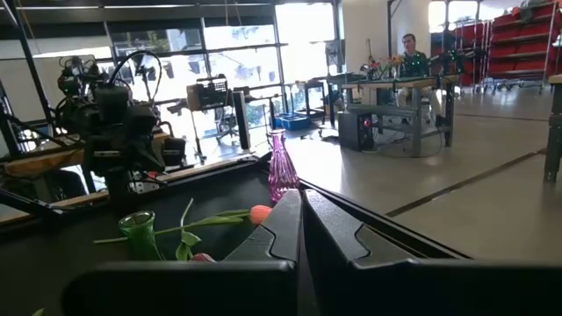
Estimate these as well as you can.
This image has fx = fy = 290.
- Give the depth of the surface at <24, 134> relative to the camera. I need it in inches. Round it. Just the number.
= 63
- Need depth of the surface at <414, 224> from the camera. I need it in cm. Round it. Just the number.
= 193
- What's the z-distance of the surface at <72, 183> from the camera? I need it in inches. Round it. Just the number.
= 64
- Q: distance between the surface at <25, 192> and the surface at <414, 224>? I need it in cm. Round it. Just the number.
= 231
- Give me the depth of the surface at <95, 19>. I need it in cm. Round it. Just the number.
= 413
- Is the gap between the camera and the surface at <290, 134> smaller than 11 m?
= yes
